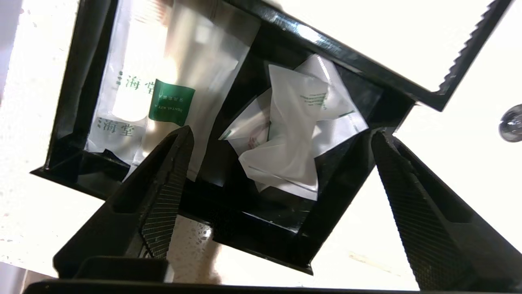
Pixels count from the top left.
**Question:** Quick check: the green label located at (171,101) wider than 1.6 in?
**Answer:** No.

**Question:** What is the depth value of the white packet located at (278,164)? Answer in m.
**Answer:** 0.183 m.

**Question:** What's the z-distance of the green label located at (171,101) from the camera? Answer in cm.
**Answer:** 18.0 cm.

